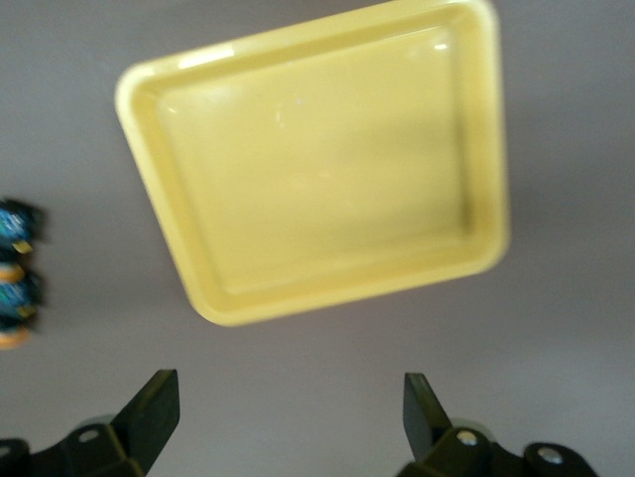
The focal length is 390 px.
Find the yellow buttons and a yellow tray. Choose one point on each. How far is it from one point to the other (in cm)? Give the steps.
Yellow buttons: pixel (14, 289), depth ≈ 39.1 cm
Yellow tray: pixel (327, 169), depth ≈ 38.6 cm
Difference across the image ≈ 34.5 cm
Depth difference = 39.1 − 38.6 = 0.5 cm
Distance = √(difference across the image² + depth difference²) = √(34.5² + 0.5²) = 34.5 cm
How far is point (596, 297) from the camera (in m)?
0.45
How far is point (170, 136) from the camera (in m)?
0.37
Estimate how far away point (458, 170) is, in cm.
39.1
